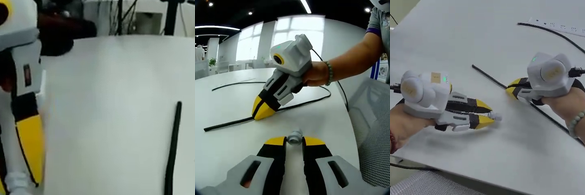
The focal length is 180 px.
Question: Which is closer to where the photo was taken from, point <165, 60> or point <128, 176>?
Answer: Point <128, 176>

Question: what is distance of point <33, 96> to the camera
No need to be exact.
Answer: 6 inches

Question: Give me the range from the camera to point <76, 135>. No need to be exact.
Answer: 7 inches

Question: Estimate depth: point <69, 154>. No need to be exact.
Answer: 6 inches

